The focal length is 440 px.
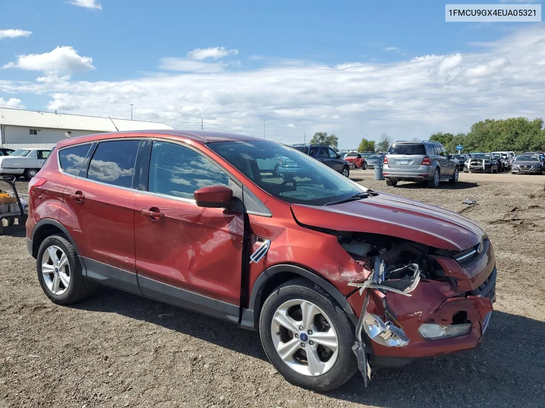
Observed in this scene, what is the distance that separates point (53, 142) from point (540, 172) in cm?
5858

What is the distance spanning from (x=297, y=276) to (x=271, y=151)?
154cm

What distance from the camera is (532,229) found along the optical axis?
8422mm

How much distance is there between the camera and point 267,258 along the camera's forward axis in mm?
3061

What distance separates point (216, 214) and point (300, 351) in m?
1.16

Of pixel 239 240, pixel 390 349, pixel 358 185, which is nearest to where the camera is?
pixel 390 349

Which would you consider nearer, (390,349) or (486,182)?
(390,349)

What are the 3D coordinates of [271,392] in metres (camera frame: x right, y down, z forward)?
(-0.01, 1.30, 3.01)

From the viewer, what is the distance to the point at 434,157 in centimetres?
1742

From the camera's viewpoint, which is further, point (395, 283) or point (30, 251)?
point (30, 251)

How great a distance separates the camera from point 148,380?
314 cm

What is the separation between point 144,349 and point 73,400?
77cm

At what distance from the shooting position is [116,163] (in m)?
4.12

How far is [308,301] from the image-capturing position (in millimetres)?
2908

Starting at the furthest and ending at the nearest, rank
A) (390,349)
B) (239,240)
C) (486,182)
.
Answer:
1. (486,182)
2. (239,240)
3. (390,349)

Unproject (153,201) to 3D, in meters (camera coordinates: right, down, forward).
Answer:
(-1.00, -0.02, 3.68)

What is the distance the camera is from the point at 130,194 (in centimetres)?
386

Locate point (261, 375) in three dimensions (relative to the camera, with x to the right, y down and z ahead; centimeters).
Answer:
(-8, 127, 323)

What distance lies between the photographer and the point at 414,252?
2.98m

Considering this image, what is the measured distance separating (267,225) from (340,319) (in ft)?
2.68

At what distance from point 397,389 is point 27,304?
12.3ft

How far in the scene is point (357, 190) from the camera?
411cm

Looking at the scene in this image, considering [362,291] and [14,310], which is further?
[14,310]
